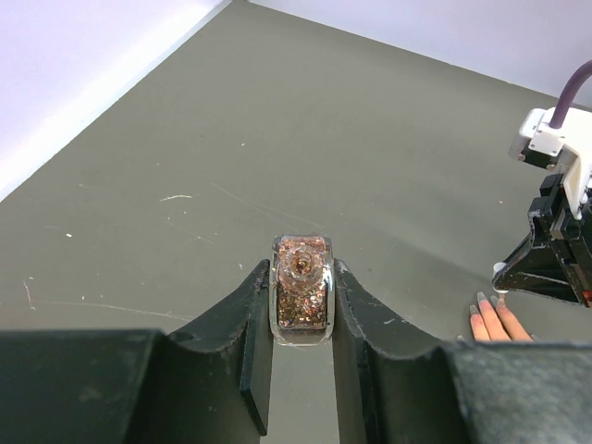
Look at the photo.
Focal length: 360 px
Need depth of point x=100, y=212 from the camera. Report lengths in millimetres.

462 millimetres.

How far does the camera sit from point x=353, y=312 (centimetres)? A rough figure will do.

9 centimetres.

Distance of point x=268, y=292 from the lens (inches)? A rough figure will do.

4 inches.

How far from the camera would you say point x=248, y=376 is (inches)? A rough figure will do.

3 inches.

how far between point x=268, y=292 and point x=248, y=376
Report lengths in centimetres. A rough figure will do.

4 centimetres.

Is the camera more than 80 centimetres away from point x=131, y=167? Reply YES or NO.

NO.

